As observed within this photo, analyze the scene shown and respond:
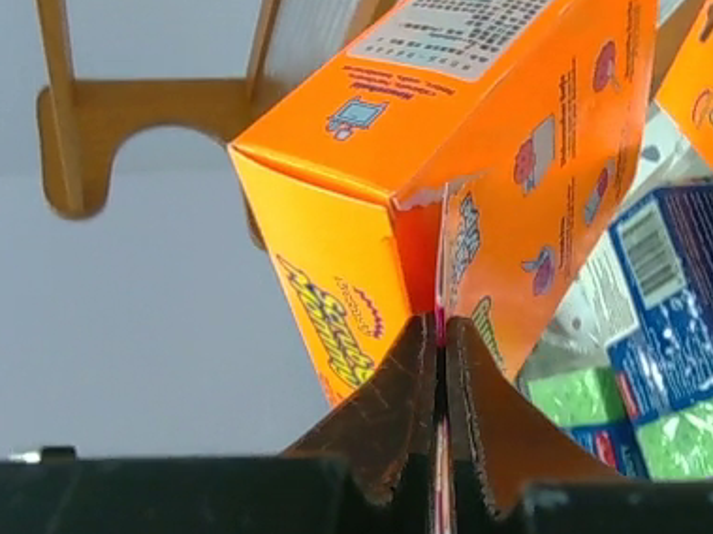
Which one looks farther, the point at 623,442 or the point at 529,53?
the point at 623,442

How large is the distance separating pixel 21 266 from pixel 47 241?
4.0cm

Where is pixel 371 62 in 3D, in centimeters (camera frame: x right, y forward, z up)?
(0.3, 15.4, 4.2)

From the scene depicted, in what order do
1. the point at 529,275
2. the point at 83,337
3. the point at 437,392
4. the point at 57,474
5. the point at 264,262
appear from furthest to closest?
the point at 264,262
the point at 83,337
the point at 529,275
the point at 437,392
the point at 57,474

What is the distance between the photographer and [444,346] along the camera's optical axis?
127mm

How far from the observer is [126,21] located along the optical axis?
1.823ft

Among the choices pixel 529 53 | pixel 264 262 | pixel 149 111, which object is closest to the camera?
pixel 529 53

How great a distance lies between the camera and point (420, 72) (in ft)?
0.49

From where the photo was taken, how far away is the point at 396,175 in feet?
0.42

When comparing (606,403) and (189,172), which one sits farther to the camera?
(189,172)

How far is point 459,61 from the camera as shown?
150 mm

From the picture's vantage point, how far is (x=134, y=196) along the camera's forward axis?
968 millimetres

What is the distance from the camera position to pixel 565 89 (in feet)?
0.55

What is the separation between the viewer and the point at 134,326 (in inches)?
35.97

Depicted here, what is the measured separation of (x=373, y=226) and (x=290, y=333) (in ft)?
2.74

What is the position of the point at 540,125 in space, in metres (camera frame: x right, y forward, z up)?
(0.042, 0.163, 0.032)

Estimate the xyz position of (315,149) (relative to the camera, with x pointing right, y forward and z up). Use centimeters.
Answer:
(-0.7, 13.7, 2.2)

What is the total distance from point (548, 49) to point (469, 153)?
35 millimetres

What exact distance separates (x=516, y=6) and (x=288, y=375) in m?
0.81

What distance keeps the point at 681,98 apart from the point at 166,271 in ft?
2.44

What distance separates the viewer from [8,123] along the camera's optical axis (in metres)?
0.82

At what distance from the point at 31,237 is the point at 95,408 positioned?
218mm

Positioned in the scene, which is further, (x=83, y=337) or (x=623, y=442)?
(x=83, y=337)
